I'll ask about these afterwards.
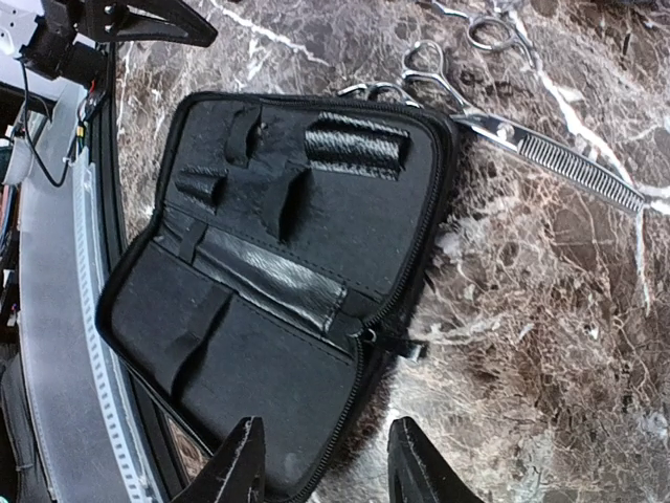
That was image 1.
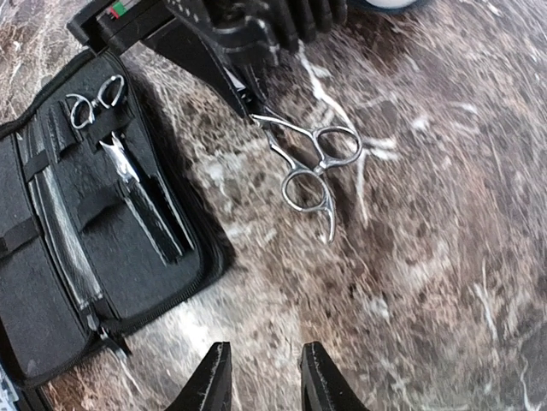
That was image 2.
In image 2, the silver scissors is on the left.
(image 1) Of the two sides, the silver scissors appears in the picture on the right.
